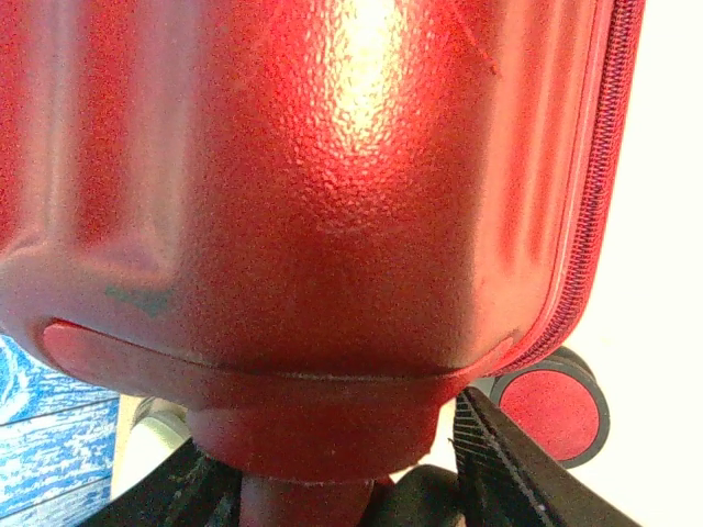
Please tell me the depth of the surface at (x=345, y=269) as seen from the camera.
=> 0.07 m
Which sits in front relative to the camera, the surface at (x=101, y=396) or the surface at (x=207, y=208)?
=> the surface at (x=207, y=208)
For the surface at (x=635, y=124) and the surface at (x=350, y=363), whose distance to the camera is larger?
=> the surface at (x=635, y=124)
From this vantage point, how far off is the surface at (x=249, y=412)?
=> 0.07 m
What's the depth to the surface at (x=369, y=291)?
=> 0.07 m
